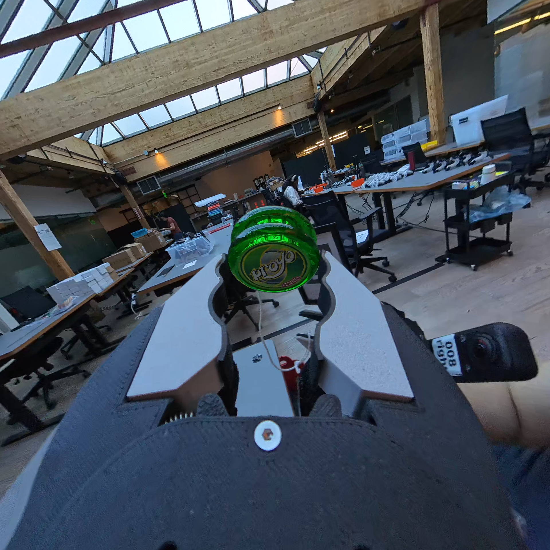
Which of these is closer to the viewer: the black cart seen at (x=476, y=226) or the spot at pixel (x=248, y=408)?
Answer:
spot at pixel (x=248, y=408)
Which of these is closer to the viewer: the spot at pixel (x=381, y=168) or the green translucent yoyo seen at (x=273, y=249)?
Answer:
green translucent yoyo seen at (x=273, y=249)
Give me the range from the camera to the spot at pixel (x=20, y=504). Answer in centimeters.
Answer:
53.4
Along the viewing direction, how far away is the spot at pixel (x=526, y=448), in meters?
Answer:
0.366
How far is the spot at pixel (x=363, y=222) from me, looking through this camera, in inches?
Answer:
167.3
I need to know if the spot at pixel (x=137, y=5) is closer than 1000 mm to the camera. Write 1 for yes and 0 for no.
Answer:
0
